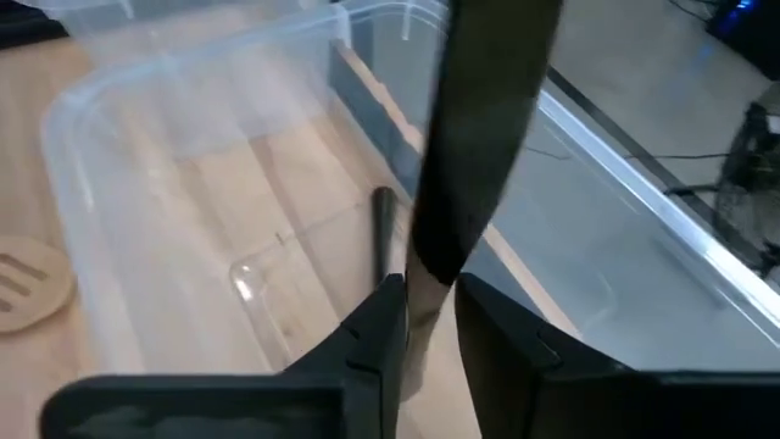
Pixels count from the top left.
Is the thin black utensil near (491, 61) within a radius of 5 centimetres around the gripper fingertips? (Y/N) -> N.
